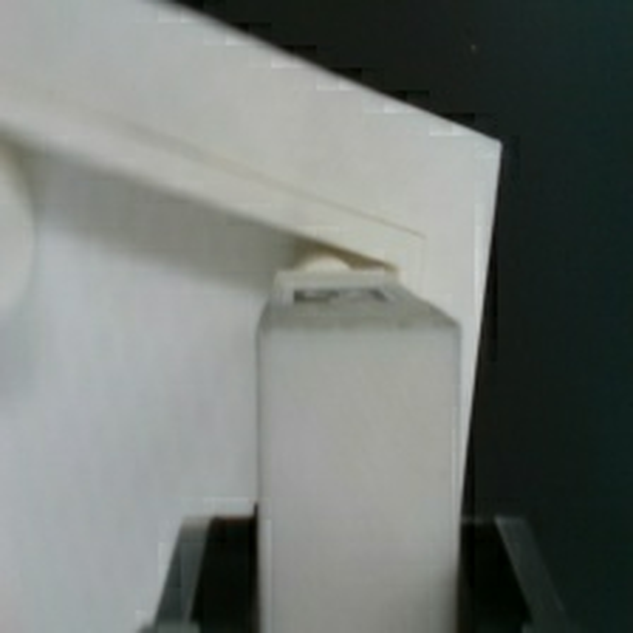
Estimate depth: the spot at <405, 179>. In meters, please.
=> About 0.133 meters from the camera.
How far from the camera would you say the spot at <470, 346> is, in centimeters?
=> Close to 13.8 centimeters.
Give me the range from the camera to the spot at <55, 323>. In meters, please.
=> Depth: 0.152 meters.
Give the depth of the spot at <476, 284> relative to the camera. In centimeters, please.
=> I'd say 13.7 centimeters.
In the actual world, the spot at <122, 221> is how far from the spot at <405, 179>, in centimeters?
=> Close to 9.5 centimeters.
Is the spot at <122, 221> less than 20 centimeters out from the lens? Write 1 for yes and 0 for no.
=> 1
